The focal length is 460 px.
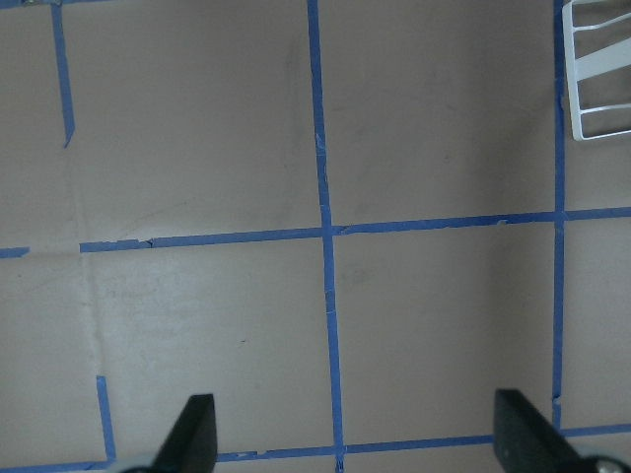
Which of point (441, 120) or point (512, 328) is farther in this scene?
point (512, 328)

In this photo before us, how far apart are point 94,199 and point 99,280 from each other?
0.082m

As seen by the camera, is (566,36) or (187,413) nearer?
(187,413)

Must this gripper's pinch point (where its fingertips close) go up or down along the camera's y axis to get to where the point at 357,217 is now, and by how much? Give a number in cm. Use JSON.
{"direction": "up", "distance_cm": 7.7}

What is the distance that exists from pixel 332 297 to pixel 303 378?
94mm

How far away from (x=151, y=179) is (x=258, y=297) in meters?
0.159

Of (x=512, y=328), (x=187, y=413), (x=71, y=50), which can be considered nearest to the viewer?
(x=187, y=413)

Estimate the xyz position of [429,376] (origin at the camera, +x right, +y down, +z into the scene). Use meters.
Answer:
(0.119, 0.149, 0.486)

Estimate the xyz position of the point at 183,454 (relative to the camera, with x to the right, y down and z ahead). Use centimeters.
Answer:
(-3.3, 5.4, 11.3)

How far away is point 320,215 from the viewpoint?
462mm

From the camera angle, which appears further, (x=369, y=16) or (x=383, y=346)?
(x=383, y=346)

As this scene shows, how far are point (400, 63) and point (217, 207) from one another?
22.8 cm

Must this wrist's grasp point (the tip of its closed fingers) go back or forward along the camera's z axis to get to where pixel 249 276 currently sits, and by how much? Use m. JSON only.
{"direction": "forward", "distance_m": 0.309}

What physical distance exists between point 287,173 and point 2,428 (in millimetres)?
408

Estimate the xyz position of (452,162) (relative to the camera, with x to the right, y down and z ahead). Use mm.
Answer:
(134, -74, 457)

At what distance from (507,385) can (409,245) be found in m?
0.187

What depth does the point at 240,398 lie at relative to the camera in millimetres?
486

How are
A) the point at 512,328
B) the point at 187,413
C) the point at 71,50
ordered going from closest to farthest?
1. the point at 187,413
2. the point at 71,50
3. the point at 512,328

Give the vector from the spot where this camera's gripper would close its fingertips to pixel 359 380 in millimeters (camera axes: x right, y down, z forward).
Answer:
(33, 95, 325)

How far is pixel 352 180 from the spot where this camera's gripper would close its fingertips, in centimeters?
31.9

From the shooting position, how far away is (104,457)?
49.2cm

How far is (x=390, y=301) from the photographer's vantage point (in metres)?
0.475

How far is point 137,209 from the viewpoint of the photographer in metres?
0.457

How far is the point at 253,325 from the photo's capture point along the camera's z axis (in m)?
0.476

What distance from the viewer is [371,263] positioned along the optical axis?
1.539 ft

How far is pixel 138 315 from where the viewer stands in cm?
47.2

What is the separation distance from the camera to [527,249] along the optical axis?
1.542 ft
